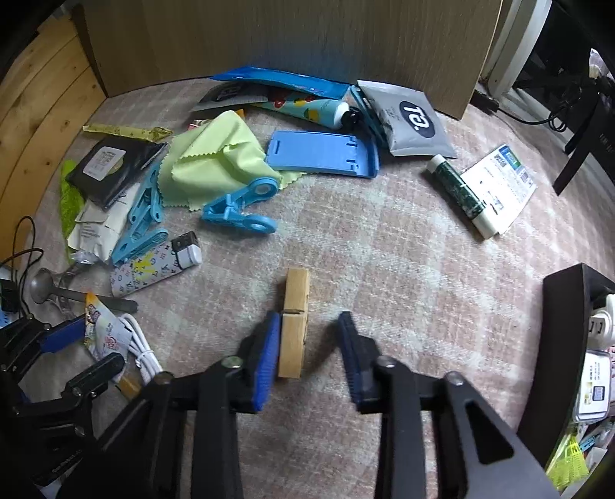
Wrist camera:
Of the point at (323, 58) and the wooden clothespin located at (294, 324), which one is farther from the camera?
The point at (323, 58) is the farther one.
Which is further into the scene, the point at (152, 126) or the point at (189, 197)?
It's the point at (152, 126).
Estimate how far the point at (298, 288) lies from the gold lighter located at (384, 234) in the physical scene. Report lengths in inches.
I don't see any gold lighter in this image.
